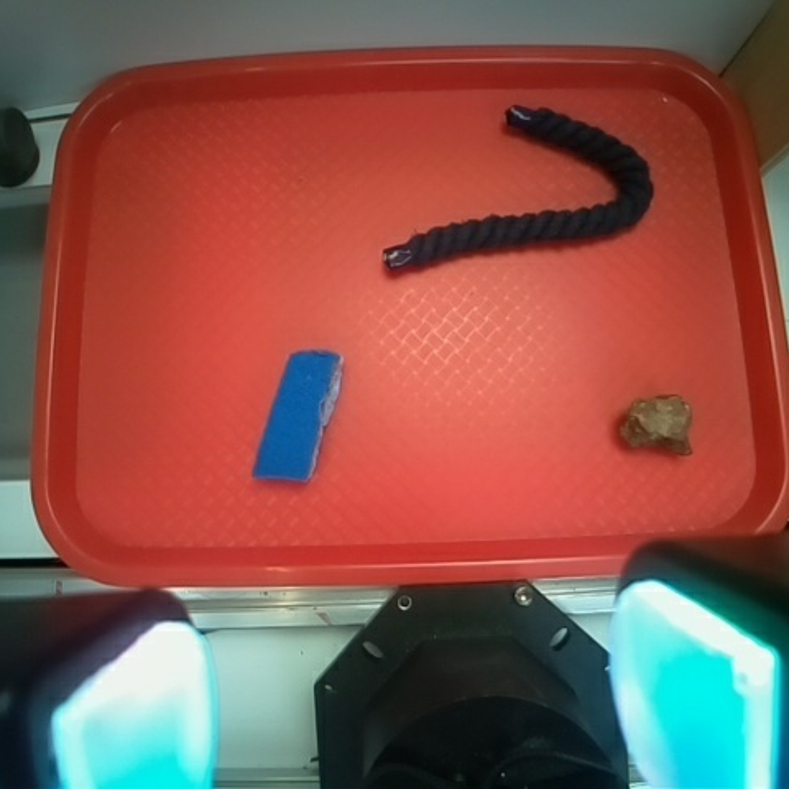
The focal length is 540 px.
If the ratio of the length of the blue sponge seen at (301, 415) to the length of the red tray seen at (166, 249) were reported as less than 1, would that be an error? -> No
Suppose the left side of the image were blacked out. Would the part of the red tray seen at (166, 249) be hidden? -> Yes
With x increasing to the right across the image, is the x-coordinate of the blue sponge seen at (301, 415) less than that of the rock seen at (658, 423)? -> Yes
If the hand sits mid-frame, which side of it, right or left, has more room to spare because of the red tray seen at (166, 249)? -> Right
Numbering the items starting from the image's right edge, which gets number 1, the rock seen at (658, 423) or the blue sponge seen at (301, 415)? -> The rock
